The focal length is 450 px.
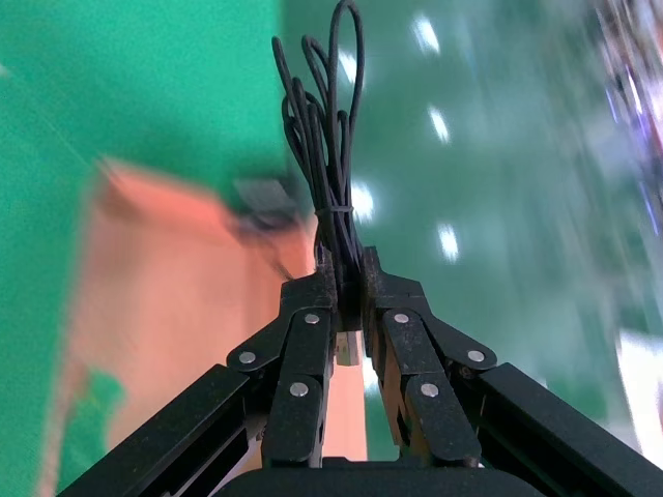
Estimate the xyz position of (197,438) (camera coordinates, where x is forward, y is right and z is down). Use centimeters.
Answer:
(7.9, -2.4, 3.4)

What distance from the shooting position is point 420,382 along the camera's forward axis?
0.292ft

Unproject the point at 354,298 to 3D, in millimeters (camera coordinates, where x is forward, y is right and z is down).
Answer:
(152, 8, 17)

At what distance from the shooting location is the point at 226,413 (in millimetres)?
87

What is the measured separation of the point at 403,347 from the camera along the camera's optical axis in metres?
0.10

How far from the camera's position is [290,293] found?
0.417ft

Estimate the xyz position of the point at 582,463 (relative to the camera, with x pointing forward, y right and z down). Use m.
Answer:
(0.074, 0.041, 0.035)

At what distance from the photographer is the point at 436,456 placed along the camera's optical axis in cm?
7.2

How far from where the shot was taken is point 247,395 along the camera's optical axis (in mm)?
93

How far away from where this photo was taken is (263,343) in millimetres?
105

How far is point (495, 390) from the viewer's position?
0.297 feet

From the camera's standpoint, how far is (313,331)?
10.7cm
